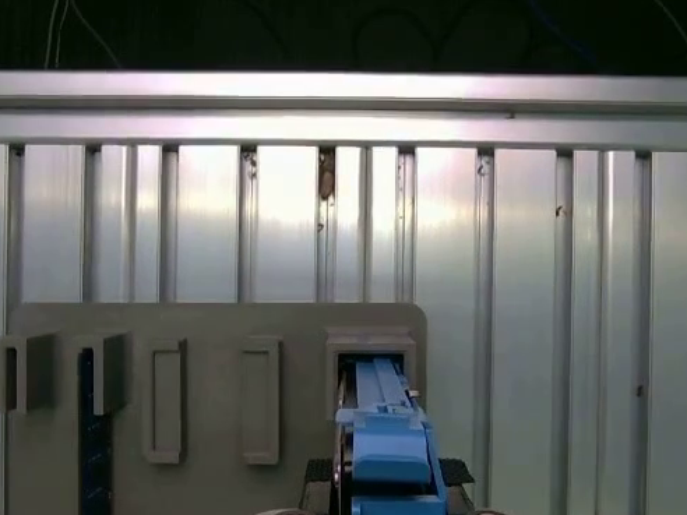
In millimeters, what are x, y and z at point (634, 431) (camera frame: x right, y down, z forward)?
(148, 89, 277)

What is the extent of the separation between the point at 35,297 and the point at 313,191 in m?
0.152

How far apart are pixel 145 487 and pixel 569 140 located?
0.896 feet

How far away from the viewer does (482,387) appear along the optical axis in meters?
0.278

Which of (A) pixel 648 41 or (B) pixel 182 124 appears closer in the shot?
(B) pixel 182 124

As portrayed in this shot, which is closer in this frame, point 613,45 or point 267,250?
point 267,250

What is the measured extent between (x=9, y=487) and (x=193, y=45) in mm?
971

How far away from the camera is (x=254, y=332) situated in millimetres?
270

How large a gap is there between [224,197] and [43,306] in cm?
10.4

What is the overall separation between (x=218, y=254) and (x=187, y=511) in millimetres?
128

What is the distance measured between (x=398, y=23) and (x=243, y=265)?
93.0 cm

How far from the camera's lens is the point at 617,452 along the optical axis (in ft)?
0.903

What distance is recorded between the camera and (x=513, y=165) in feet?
0.919

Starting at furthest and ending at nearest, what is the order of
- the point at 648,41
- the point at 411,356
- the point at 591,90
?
the point at 648,41, the point at 591,90, the point at 411,356

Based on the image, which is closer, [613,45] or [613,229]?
[613,229]

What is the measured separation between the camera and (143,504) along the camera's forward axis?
0.886 ft

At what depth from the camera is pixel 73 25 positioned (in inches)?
43.13

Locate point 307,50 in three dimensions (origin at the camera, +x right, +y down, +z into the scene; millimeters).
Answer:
(-68, -399, 1076)

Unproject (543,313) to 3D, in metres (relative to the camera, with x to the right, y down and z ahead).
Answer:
(0.101, 0.028, 0.278)

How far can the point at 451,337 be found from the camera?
27.8 cm

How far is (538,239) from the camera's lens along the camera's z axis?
0.916 feet

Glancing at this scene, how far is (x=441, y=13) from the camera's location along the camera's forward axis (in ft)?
3.539

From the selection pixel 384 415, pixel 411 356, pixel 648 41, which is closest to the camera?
pixel 384 415
